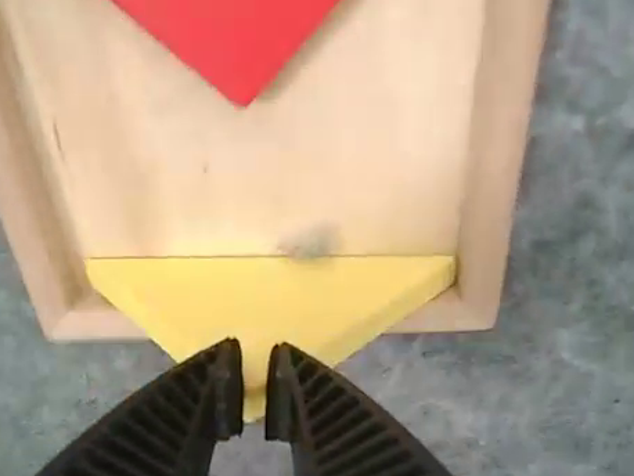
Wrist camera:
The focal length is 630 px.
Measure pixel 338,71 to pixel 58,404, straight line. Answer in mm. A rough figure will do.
140
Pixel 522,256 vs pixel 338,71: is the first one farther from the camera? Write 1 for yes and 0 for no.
1
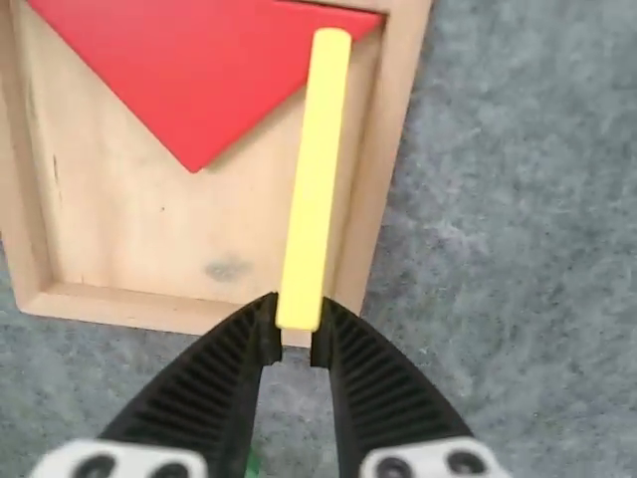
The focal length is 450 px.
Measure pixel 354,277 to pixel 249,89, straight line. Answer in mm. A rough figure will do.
78
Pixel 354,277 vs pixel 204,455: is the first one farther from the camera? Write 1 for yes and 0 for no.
1
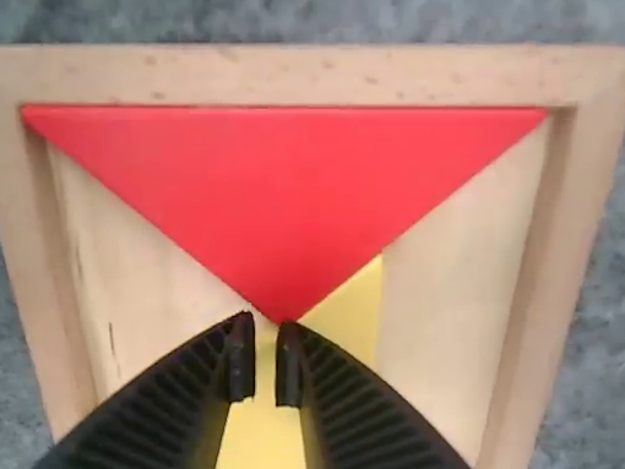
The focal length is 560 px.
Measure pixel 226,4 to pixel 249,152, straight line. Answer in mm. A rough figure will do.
28
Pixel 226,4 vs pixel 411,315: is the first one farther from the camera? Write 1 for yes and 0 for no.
0
